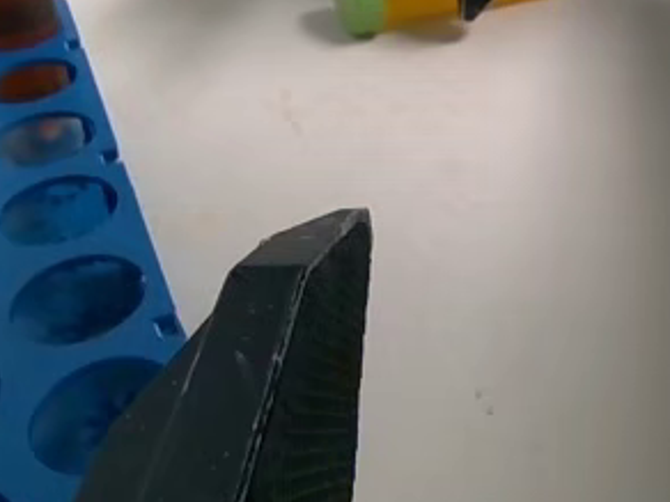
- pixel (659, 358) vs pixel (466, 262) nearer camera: pixel (659, 358)
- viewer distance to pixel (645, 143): 31.0 cm
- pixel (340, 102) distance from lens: 34.2 cm
